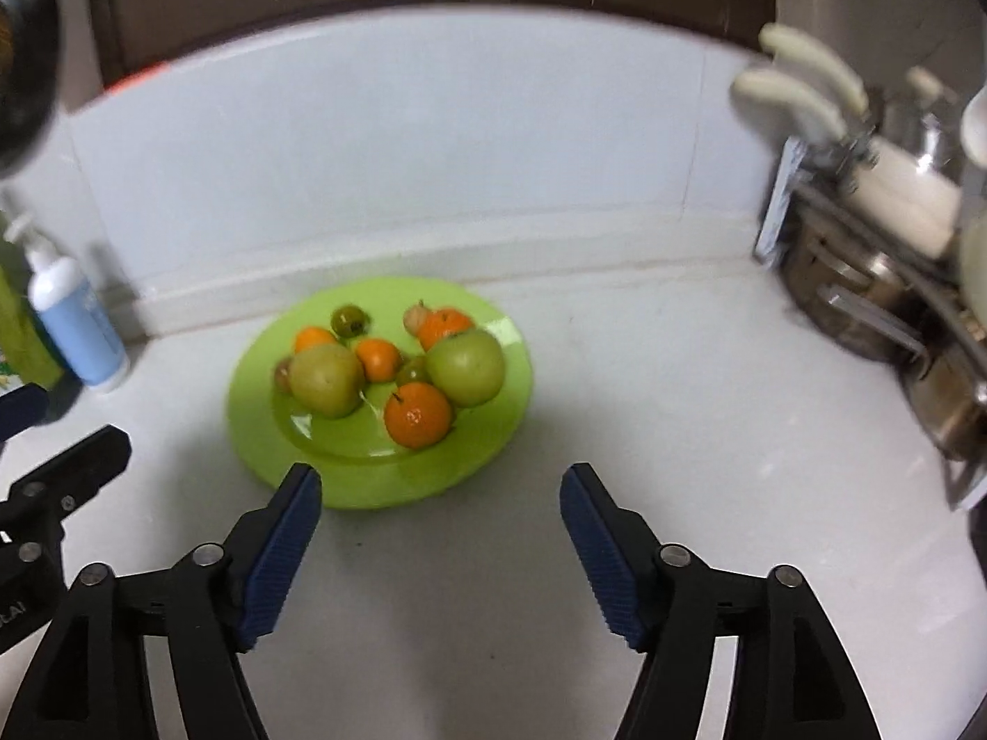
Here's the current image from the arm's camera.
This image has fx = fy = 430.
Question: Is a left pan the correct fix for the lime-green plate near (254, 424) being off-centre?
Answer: Yes

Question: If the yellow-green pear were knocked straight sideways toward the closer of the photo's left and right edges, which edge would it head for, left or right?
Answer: Left

